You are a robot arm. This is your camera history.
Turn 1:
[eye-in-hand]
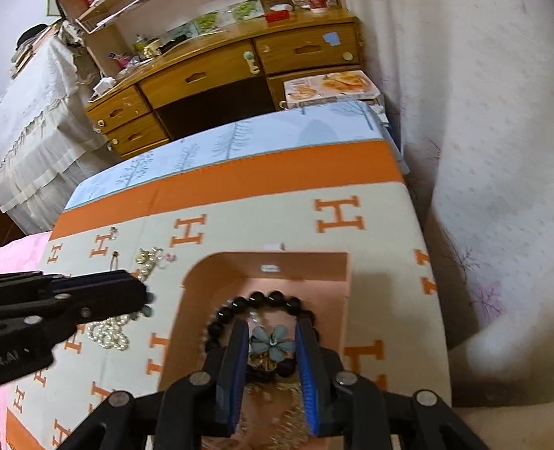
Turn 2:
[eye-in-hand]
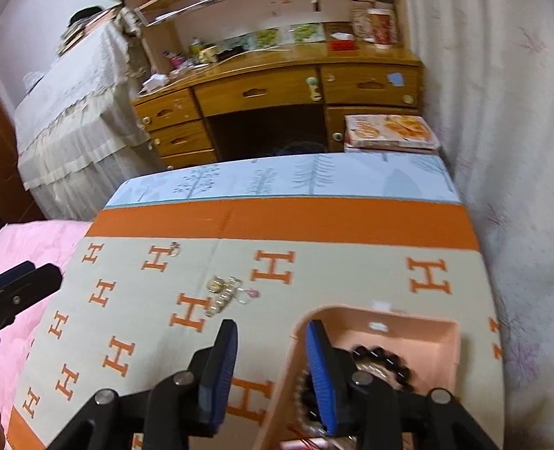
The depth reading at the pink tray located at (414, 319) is 18.1 centimetres.
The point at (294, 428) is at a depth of 17.3 centimetres.
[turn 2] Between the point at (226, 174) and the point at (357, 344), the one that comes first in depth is the point at (357, 344).
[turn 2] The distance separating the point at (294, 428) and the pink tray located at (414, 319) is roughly 13.3 centimetres.
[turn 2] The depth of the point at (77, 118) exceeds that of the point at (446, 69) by 50.9 centimetres.
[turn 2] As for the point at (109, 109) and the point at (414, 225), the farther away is the point at (109, 109).
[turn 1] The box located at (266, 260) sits 21.3 centimetres from the camera.
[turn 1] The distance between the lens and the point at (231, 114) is 118.9 centimetres.
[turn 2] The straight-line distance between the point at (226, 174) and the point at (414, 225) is 32.2 centimetres.
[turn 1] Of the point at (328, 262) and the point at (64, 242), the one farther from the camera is the point at (64, 242).
